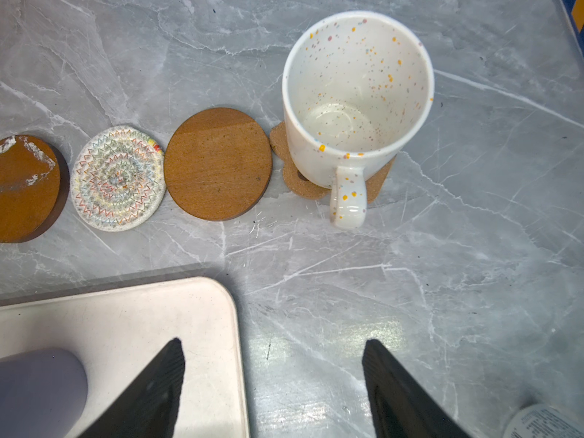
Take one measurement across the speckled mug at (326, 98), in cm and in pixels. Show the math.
Real span: about 8.3 cm
Edge pixels: (283, 72), (403, 146)
Apparent span = sqrt((403 - 283)^2 + (146 - 72)^2) = 141 px
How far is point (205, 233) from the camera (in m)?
0.247
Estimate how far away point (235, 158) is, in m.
0.244
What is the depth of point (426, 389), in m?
0.209
